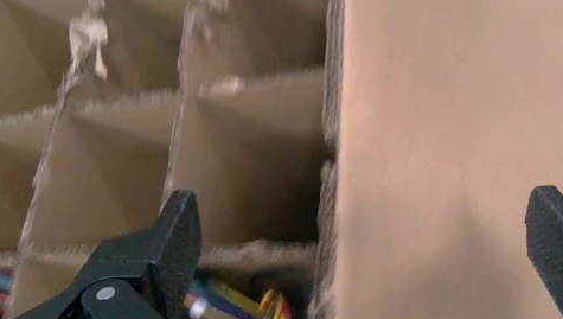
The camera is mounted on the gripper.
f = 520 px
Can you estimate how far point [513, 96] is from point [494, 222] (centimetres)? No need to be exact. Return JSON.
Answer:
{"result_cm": 7}
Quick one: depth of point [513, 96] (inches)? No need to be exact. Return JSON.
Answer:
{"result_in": 10}
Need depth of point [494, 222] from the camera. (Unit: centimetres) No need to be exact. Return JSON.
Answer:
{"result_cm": 23}
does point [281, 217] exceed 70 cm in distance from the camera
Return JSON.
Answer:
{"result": false}
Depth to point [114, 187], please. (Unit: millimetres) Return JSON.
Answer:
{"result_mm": 384}
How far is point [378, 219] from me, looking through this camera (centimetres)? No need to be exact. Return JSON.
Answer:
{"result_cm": 23}
